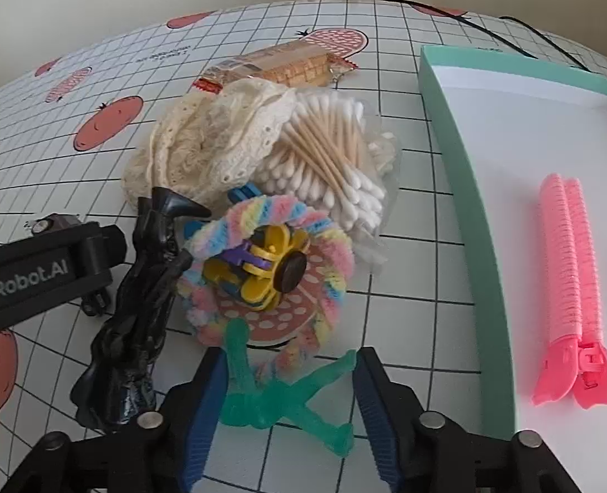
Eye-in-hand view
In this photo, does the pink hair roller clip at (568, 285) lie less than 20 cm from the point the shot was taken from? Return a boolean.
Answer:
True
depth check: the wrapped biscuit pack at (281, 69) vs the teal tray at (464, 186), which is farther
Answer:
wrapped biscuit pack
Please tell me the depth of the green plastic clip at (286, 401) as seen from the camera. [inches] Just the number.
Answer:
4.4
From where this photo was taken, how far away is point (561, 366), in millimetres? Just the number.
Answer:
90
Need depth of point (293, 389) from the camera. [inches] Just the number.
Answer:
4.5
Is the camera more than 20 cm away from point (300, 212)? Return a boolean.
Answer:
False
